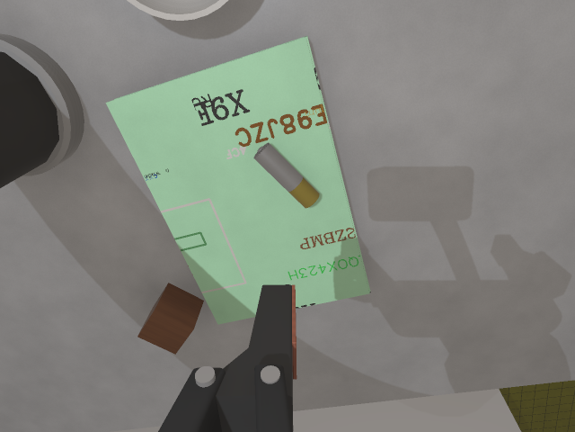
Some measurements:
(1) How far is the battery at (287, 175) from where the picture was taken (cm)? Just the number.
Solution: 24.5
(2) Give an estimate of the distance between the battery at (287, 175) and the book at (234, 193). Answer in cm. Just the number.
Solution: 4.6
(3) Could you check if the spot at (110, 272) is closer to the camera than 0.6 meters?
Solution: yes
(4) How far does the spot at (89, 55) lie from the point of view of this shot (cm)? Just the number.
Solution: 24.1
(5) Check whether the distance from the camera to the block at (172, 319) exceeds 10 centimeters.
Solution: yes
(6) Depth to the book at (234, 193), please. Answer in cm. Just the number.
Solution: 26.8
